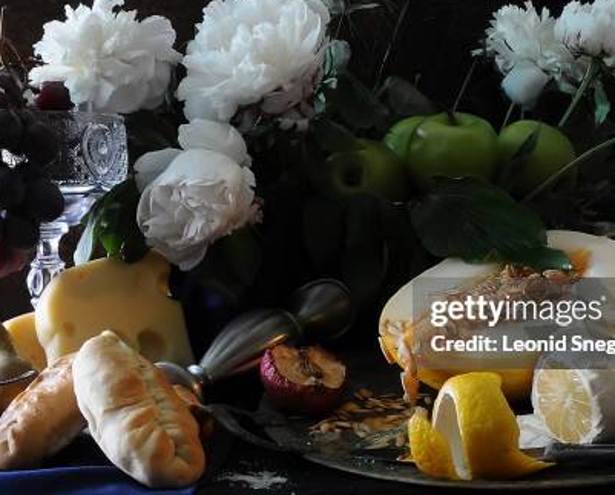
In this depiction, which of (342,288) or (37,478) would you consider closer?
(37,478)

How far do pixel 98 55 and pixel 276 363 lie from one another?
0.31 meters

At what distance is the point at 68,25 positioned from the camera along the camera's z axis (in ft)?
2.91

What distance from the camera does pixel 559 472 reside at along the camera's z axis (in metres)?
0.58

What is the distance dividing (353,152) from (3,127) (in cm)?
31

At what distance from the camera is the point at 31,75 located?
90 centimetres

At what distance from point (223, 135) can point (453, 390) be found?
12.8 inches

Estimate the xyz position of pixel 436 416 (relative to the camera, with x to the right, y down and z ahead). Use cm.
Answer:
(7, 10, 61)

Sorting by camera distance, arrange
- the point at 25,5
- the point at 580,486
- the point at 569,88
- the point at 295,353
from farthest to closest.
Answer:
the point at 25,5
the point at 569,88
the point at 295,353
the point at 580,486

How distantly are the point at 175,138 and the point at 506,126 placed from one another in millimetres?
322

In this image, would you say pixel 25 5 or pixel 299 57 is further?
pixel 25 5

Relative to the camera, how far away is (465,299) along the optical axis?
2.45 ft

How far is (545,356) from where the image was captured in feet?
2.20

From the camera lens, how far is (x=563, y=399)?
639 mm

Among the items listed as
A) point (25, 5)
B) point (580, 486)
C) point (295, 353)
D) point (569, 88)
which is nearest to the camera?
point (580, 486)

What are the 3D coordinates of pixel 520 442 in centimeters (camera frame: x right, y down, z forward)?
(13, 11, 64)

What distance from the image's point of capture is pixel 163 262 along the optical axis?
0.88 m

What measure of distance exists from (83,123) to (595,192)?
45 cm

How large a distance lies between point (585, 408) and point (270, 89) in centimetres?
36

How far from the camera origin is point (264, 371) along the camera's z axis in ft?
2.41

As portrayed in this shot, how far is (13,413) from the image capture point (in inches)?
25.3

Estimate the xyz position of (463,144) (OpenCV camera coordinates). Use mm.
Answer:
(136, -89, 928)
